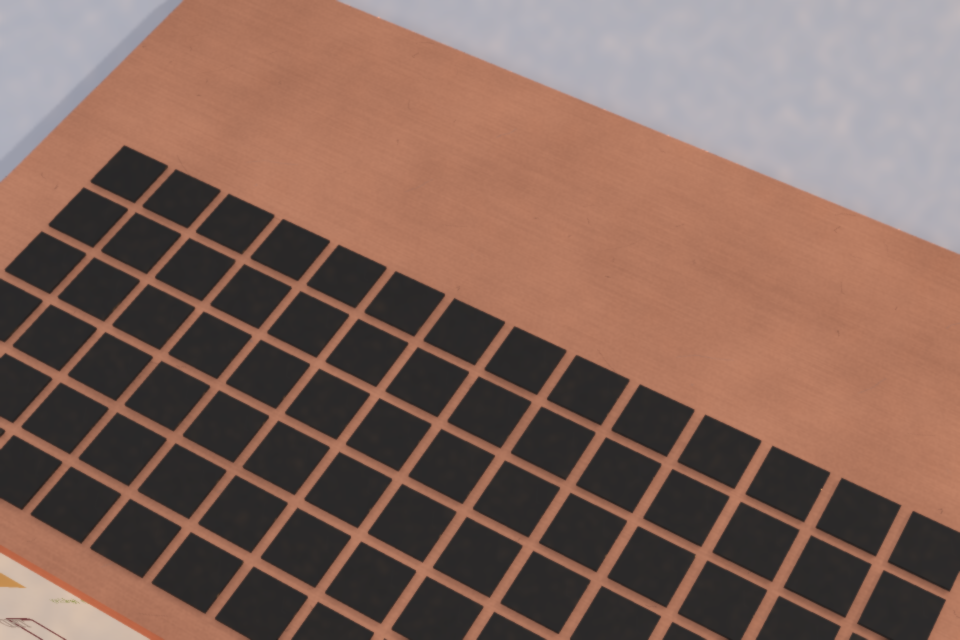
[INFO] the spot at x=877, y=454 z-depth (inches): 16.4
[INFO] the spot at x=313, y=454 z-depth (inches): 16.4
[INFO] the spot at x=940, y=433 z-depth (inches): 16.5
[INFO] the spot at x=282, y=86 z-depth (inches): 19.6
